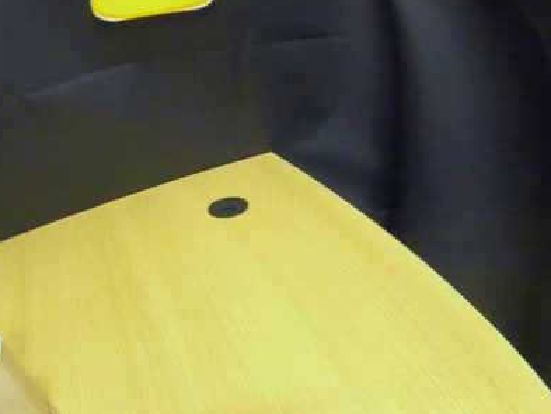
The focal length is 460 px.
Of the two, the spot at (100,215) and the spot at (18,358), which is closest to the camera?
(A) the spot at (100,215)
(B) the spot at (18,358)
=> (B) the spot at (18,358)
What is the depth value of the spot at (105,316)?
(A) 85.8 centimeters
(B) 42.3 centimeters
(C) 173.8 centimeters
=> (B) 42.3 centimeters
Who's closer to the camera, the spot at (21,177) or the spot at (404,180)?
(A) the spot at (404,180)
(B) the spot at (21,177)
=> (B) the spot at (21,177)
What's the z-distance of the spot at (211,183) from the camera?
(A) 30.9 centimeters
(B) 67.1 centimeters
(C) 145.6 centimeters
=> (B) 67.1 centimeters
